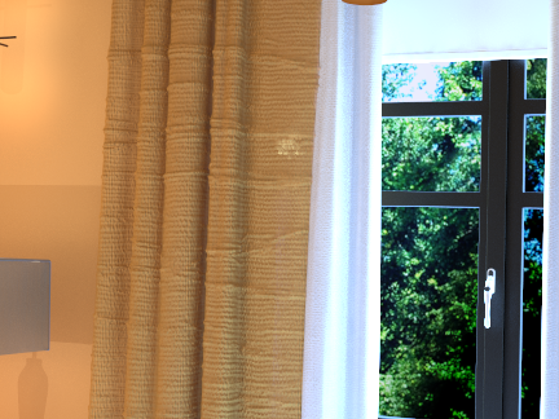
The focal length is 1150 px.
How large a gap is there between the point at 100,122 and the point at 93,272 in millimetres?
523

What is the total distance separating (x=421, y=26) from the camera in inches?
149

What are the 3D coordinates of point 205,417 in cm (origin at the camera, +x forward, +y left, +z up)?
(355, 23, -64)

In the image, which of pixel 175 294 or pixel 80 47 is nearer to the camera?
pixel 175 294

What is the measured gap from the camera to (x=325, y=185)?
3.49 meters

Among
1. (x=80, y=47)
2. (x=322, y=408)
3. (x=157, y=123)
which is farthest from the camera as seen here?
(x=80, y=47)

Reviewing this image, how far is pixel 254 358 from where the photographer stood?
357cm

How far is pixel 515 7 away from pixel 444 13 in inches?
9.3

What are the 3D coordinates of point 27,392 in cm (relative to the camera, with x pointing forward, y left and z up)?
(407, 89, -64)

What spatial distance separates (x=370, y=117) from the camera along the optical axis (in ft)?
11.5

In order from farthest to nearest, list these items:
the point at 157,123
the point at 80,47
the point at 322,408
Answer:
1. the point at 80,47
2. the point at 157,123
3. the point at 322,408

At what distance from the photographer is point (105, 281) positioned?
3735 millimetres

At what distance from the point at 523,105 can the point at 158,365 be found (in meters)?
1.43

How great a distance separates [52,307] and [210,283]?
2.50 ft

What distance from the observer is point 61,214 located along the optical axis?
4053 mm

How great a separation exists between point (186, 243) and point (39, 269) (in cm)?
51

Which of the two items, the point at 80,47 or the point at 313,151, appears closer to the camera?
the point at 313,151

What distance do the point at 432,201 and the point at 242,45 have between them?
2.65 feet

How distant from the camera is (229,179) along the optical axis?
3556mm

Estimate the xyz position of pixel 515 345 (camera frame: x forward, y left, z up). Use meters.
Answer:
(3.65, -0.75, -0.43)

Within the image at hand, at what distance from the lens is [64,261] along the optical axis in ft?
13.3

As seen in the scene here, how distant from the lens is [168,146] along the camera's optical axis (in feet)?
12.0

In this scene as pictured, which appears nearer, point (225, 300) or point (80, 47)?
point (225, 300)
